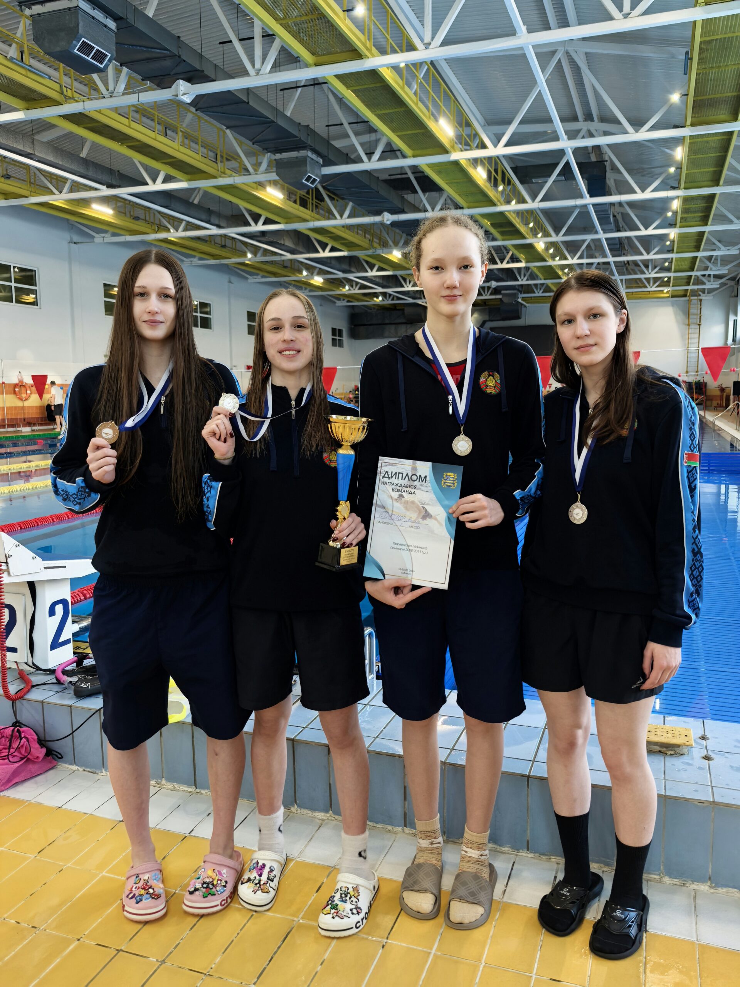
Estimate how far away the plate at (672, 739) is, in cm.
252.4
